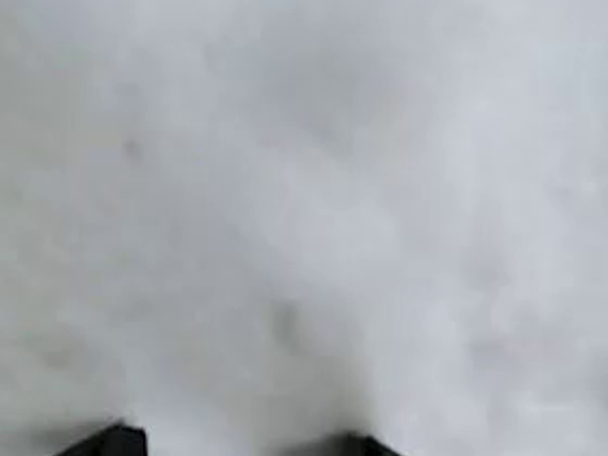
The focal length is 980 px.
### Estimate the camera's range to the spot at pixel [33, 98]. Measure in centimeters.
Approx. 12.2 cm.

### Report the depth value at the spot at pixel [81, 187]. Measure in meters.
Approx. 0.127 m.

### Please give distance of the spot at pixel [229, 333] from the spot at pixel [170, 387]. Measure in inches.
Approx. 0.5 in.

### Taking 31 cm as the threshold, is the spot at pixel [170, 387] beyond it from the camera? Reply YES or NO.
NO.

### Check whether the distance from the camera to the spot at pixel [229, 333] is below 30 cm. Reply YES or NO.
YES.

